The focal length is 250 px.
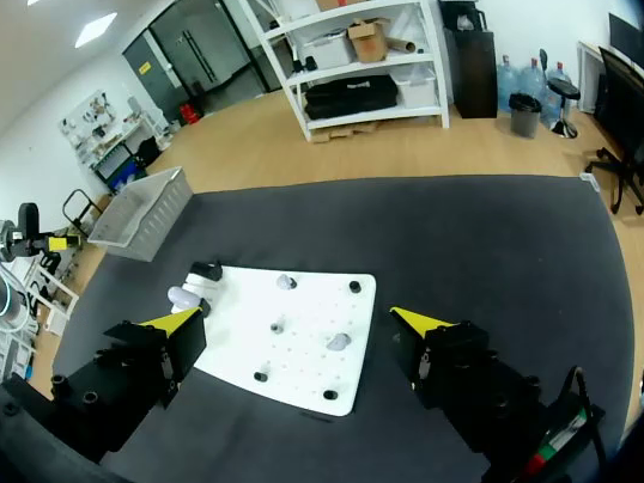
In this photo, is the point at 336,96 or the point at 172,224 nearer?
the point at 172,224

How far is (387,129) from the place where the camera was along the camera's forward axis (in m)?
1.82

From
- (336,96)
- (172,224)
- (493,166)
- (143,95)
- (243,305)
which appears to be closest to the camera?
(243,305)

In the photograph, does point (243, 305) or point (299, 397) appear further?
point (243, 305)

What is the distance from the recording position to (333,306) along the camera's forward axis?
0.28m

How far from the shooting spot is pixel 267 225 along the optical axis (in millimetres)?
409

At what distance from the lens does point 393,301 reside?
26.6 centimetres

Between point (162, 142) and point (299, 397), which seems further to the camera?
point (162, 142)

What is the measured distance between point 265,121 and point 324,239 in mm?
2853

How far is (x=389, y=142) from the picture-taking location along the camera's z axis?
1707mm

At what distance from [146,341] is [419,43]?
218.2 centimetres

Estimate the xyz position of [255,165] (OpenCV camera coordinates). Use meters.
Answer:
(-0.582, -0.669, 2.113)

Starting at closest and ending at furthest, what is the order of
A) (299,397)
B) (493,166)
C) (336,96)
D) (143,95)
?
(299,397) < (493,166) < (336,96) < (143,95)

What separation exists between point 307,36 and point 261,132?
1.22m

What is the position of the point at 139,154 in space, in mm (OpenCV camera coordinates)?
(-3376, -1576, 3614)

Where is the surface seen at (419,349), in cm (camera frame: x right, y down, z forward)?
(3.4, 3.8, 7.7)

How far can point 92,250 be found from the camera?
7.983 feet

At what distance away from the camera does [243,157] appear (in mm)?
2314

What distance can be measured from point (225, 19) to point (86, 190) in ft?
12.14

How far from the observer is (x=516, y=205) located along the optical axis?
0.896 feet

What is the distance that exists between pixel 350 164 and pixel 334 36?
91.5 centimetres

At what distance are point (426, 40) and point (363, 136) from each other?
3.323ft

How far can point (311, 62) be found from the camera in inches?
60.44
